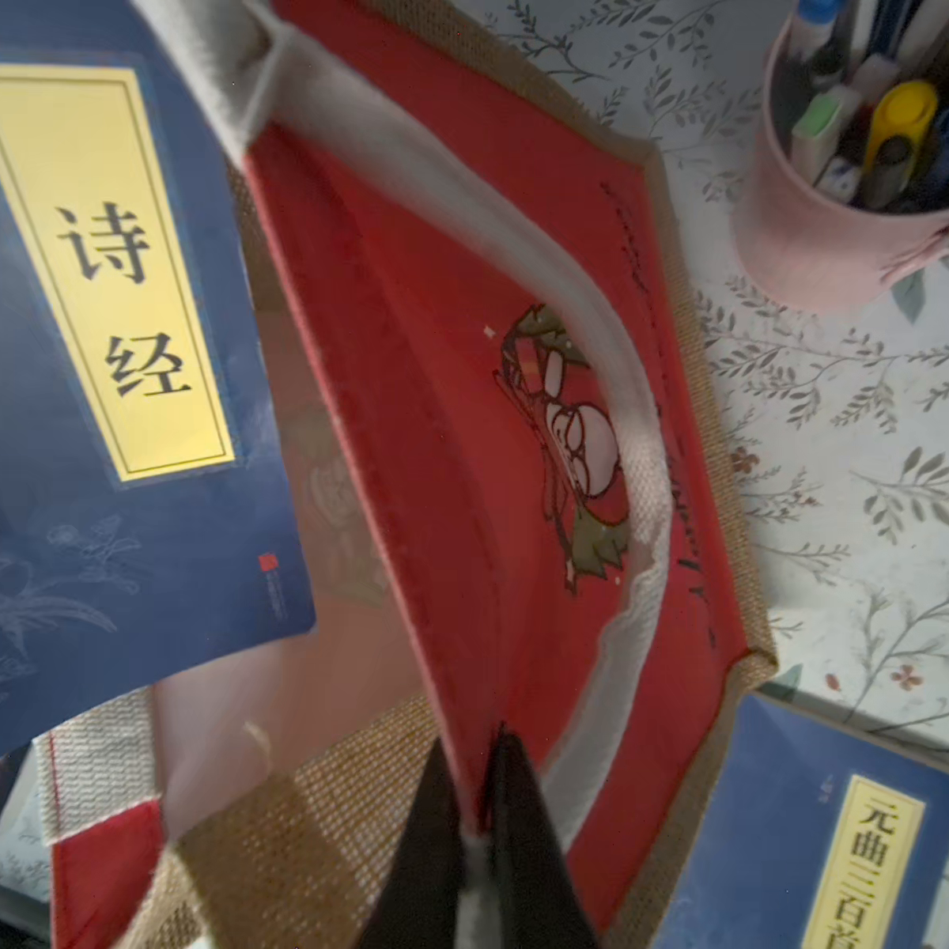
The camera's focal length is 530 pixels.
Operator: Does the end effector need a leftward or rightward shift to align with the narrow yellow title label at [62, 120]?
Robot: Left.
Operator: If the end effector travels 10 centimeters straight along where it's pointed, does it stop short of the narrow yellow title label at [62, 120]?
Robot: No.
